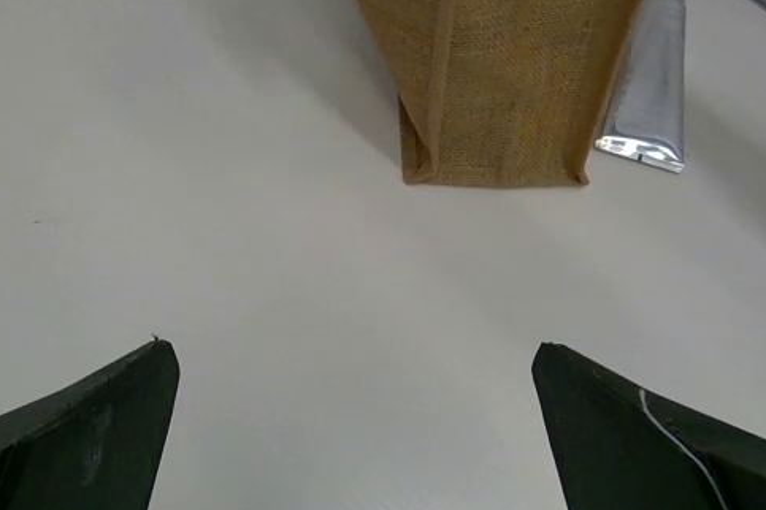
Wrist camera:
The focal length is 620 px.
Sideways distance, fingertips to the canvas bag at pixel (x=500, y=0), in millimetres?
80 millimetres right
how far forward along the tool axis is the canvas bag at pixel (x=500, y=0) relative to the finger tips
I need it in millimetres.
288 millimetres
